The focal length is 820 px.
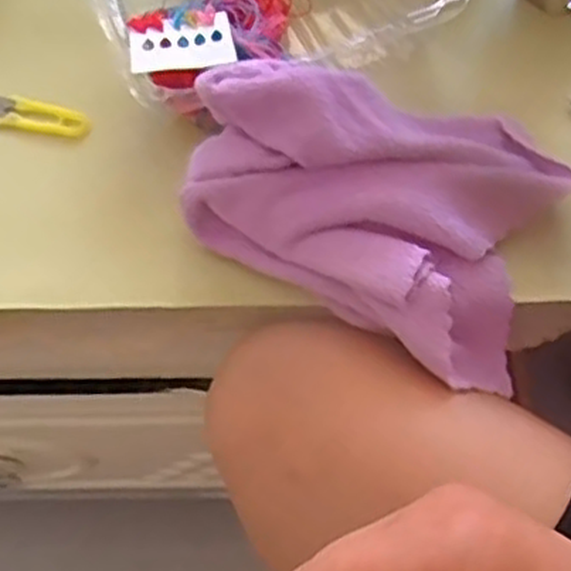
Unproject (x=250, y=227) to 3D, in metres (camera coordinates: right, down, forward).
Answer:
(-0.019, -0.033, 0.472)

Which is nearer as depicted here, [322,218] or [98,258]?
[322,218]

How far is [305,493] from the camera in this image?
1.406 ft

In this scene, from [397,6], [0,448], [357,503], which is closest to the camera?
[357,503]

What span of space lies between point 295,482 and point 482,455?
0.324 ft

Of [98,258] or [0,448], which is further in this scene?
[0,448]

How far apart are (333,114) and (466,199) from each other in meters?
0.090

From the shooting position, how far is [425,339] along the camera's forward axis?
44.0 centimetres

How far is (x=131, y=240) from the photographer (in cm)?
52.9

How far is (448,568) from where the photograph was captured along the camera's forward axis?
0.654 ft

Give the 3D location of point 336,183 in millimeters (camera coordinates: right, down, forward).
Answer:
(30, -57, 454)

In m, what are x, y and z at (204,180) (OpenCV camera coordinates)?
(-0.045, -0.060, 0.475)

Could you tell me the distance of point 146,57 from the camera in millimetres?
519

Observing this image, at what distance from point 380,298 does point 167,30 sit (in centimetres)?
23.6

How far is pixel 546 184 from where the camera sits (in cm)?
46.2

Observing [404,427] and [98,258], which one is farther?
[98,258]

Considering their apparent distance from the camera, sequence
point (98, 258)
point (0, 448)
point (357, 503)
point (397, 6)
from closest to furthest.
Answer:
1. point (357, 503)
2. point (98, 258)
3. point (397, 6)
4. point (0, 448)

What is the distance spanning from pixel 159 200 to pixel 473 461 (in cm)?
25.6

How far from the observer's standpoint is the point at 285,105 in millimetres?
449

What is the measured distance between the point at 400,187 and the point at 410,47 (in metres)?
0.164

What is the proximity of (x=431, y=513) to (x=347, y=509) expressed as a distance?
0.218 metres

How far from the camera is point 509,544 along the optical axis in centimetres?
20.4

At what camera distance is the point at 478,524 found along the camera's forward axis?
207 mm
